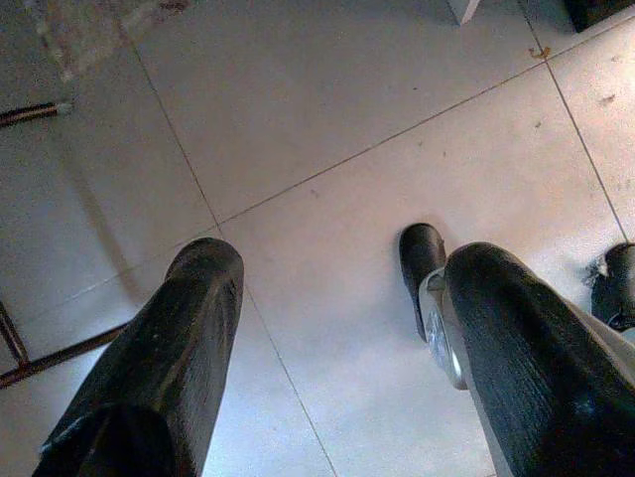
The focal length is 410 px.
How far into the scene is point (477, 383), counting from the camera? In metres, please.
Looks like 0.089 metres.

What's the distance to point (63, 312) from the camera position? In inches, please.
Depth: 30.1 inches.

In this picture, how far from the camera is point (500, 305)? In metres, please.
About 0.076 metres from the camera.

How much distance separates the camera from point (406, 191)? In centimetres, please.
64.1 centimetres from the camera.

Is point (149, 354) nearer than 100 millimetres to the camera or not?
Yes

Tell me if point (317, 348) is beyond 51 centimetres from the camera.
Yes

